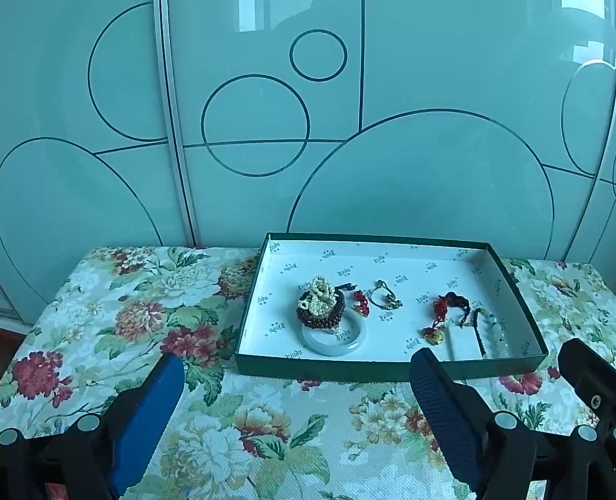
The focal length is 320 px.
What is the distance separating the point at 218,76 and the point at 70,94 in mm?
260

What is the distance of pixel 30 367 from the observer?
0.272m

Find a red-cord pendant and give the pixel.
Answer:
(443, 309)

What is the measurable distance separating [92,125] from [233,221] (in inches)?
11.46

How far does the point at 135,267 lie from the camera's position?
1.456 feet

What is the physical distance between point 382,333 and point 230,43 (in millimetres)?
405

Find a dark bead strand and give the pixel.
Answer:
(478, 333)

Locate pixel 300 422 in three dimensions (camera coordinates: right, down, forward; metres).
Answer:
(-0.006, 0.153, 0.259)

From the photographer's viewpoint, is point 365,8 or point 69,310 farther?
point 69,310

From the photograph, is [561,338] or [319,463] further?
[561,338]

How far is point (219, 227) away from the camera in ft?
1.685

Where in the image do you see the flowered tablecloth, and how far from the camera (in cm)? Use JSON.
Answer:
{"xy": [240, 470], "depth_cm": 21.8}

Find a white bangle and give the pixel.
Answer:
[335, 339]

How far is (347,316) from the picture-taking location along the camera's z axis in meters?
0.361

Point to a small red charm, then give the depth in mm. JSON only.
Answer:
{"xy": [361, 301], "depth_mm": 368}

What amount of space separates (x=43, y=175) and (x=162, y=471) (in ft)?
1.827

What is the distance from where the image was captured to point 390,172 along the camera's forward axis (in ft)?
1.476

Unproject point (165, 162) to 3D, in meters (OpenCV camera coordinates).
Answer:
(-0.217, -0.137, 0.449)

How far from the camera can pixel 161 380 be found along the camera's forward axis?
93 millimetres

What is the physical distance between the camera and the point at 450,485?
7.84 inches

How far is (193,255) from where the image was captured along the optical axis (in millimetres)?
469

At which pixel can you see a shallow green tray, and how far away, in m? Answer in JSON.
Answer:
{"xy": [346, 371], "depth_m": 0.283}

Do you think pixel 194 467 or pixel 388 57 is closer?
pixel 194 467
